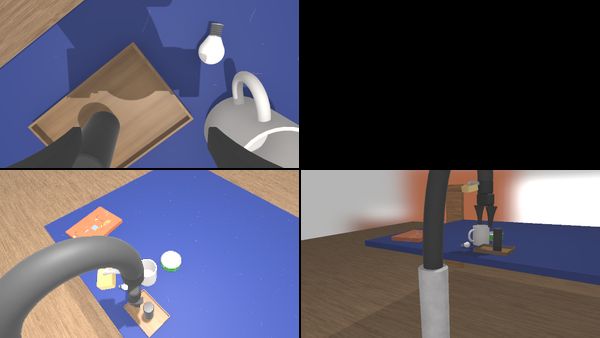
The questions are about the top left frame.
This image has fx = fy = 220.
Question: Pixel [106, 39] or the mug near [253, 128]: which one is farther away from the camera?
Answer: Pixel [106, 39] is further away.

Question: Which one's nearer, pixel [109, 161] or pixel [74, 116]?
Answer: It looks like pixel [109, 161] is nearer.

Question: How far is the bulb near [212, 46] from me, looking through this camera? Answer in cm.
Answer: I'd estimate 20.8 cm.

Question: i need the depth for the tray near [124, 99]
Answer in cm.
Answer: Roughly 23.8 cm from the viewpoint.

